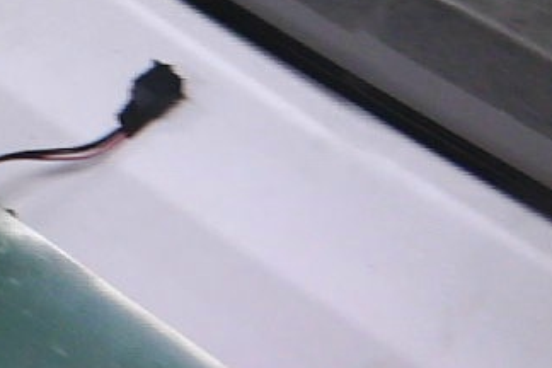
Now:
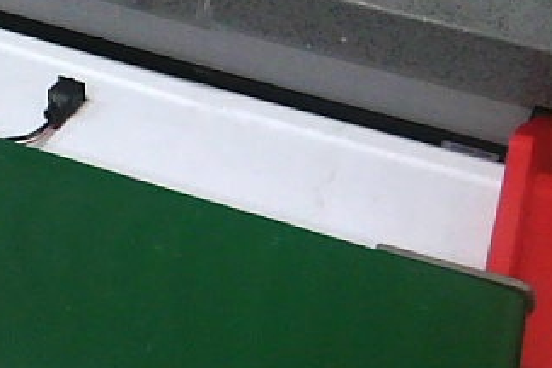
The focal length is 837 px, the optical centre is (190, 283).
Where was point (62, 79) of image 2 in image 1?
[157, 65]
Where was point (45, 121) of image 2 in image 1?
[116, 127]
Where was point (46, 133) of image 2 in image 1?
[114, 144]
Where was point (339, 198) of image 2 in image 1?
[484, 339]
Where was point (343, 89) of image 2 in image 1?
[542, 171]
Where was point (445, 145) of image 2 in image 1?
out of view
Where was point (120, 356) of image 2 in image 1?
out of view
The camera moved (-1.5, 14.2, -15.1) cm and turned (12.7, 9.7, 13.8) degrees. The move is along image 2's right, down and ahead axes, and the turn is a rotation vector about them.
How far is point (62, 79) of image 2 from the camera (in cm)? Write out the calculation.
Same point in image 1: (157, 65)
Lens distortion: small
Corrected for the turn = (157, 65) rotated by (-12.7, -9.7, -13.8) degrees = (-12, 282)
Disparity in y = 282 − 79 = 203 px
Pixels from centre = 282 − 283 = -1 px
Depth = (focal length × move down − pixels from centre × move ahead) / disparity = (837 × 14.2 − (-1) × (-15.1)) / 203 = (11885.4 − 15.1) / 203 = 11870.3 / 203 = 58.5 cm
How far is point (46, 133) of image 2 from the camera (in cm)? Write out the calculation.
Same point in image 1: (114, 144)
Lens distortion: small
Corrected for the turn = (114, 144) rotated by (-12.7, -9.7, -13.8) degrees = (-40, 368)
Disparity in y = 368 − 133 = 235 px
Pixels from centre = 368 − 283 = 85 px
Depth = (focal length × move down − pixels from centre × move ahead) / disparity = (837 × 14.2 − 85 × (-15.1)) / 235 = (11885.4 − (-1283.5)) / 235 = 13168.9 / 235 = 56.0 cm
